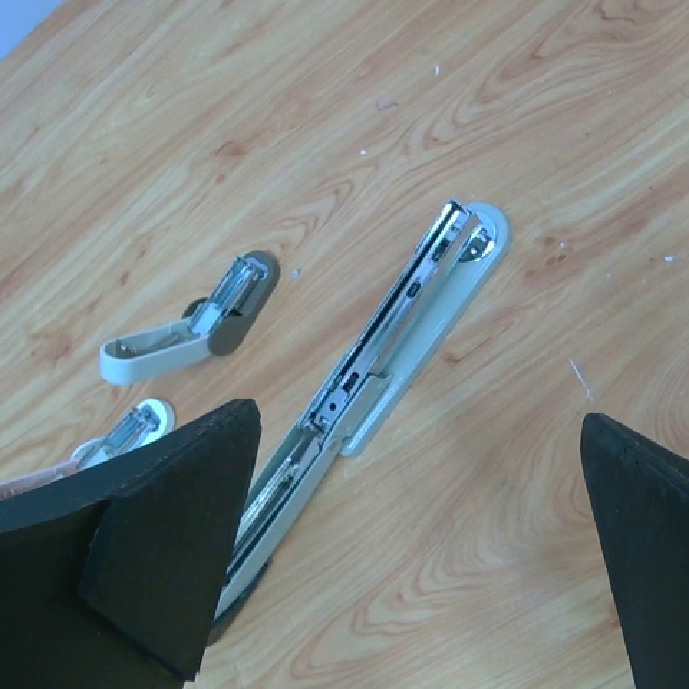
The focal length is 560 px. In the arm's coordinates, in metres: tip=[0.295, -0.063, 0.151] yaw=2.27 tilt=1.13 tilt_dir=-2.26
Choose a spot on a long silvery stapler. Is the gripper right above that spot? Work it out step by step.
Long silvery stapler: at (399, 327)
Spot straight below the gripper: (517, 449)
Error right in the picture ≈ -0.053 m
Error up in the picture ≈ 0.059 m
Picture right, in the arm's axes = (cos(yaw), sin(yaw)) = (cos(2.27), sin(2.27)) = (-0.644, 0.765)
Picture up, in the arm's axes = (-sin(yaw), cos(yaw)) = (-0.765, -0.644)
Move = error right × picture right + error up × picture up = -0.053 × (-0.644, 0.765) + 0.059 × (-0.765, -0.644) = (-0.011, -0.079) m
Target = tip + move = (0.295, -0.063) + (-0.011, -0.079) = (0.284, -0.142) m
Length of the move = √((-0.011)² + (-0.079)²) = 0.080 m
Lined up (within 0.02 m)? 0.080 ≥ 0.02, so no
